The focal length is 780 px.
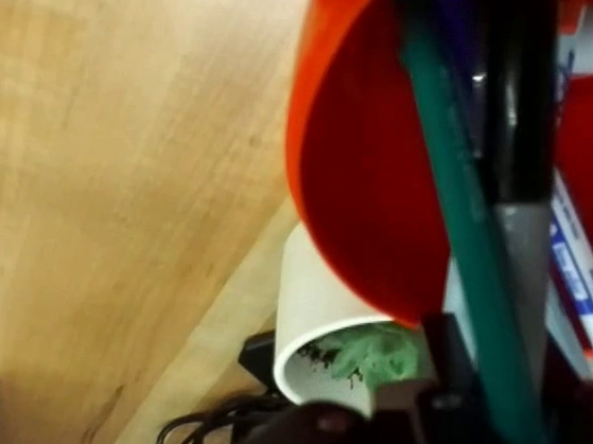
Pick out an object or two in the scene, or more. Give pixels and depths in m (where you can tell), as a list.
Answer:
- long teal pen (471, 219): 0.132 m
- purple pen (460, 39)
- black-capped marker (519, 112): 0.133 m

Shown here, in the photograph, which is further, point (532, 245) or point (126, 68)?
point (126, 68)

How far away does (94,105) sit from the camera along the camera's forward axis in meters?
0.24

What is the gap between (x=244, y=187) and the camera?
272 millimetres

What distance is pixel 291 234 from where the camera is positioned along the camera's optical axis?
0.29 metres

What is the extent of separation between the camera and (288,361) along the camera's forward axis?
27.0cm

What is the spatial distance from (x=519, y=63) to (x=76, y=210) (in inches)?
7.65

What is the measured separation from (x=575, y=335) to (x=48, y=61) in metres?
0.17

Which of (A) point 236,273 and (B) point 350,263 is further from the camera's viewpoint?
(A) point 236,273

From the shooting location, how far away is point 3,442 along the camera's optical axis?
458mm

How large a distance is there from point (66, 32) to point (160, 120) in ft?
0.13

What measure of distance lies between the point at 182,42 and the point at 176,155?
0.151 ft

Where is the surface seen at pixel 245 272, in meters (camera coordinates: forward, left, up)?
(0.313, 0.020, -0.021)

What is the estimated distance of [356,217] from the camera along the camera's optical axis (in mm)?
176

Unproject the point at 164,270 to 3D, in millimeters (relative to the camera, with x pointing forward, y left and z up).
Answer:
(313, 52, -20)

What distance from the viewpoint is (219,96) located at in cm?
24.0

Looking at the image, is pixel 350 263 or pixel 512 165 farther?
pixel 350 263

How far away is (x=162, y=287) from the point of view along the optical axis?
0.32 metres
